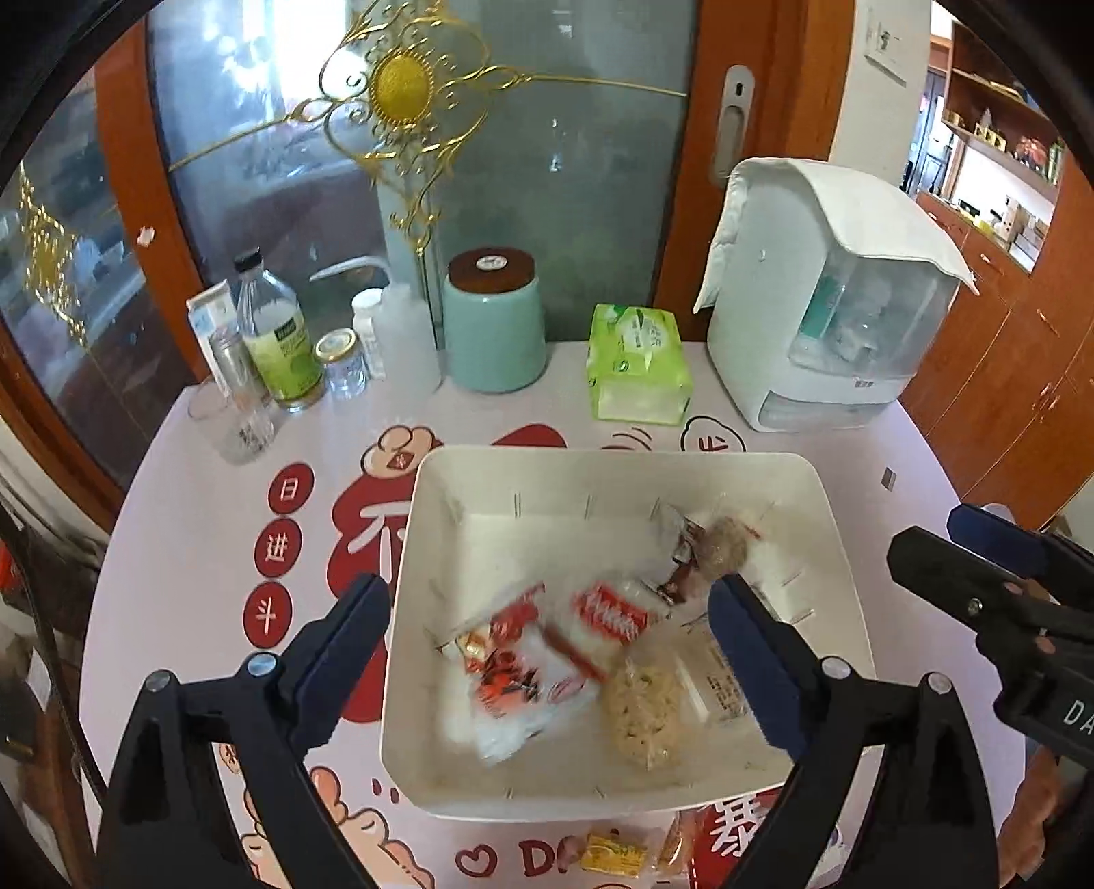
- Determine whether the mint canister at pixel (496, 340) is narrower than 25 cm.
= Yes.
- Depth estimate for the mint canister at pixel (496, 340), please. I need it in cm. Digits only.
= 40.3
